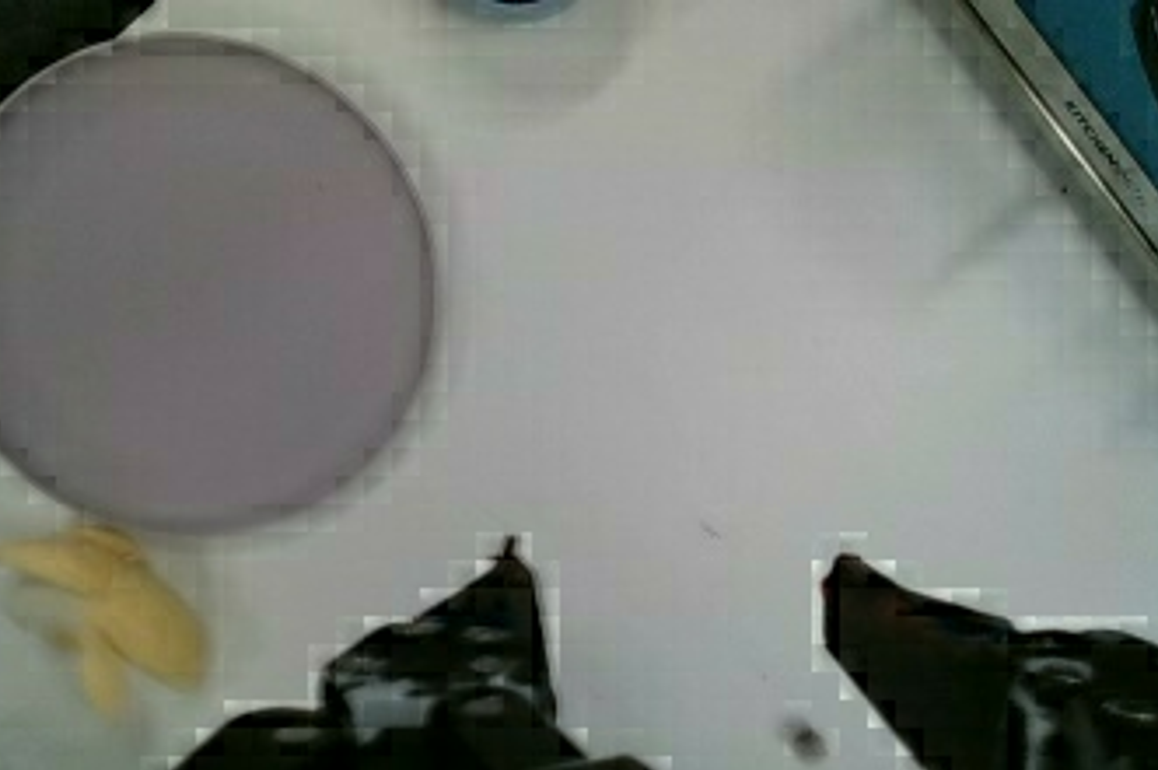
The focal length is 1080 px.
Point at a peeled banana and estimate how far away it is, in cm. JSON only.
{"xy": [113, 614], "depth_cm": 50.9}
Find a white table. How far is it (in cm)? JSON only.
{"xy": [736, 299], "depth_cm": 51.2}
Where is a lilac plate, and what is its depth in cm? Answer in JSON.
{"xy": [183, 278], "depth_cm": 50.3}
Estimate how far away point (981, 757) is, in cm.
13.3
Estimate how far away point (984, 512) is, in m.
0.506
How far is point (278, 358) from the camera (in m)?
0.504
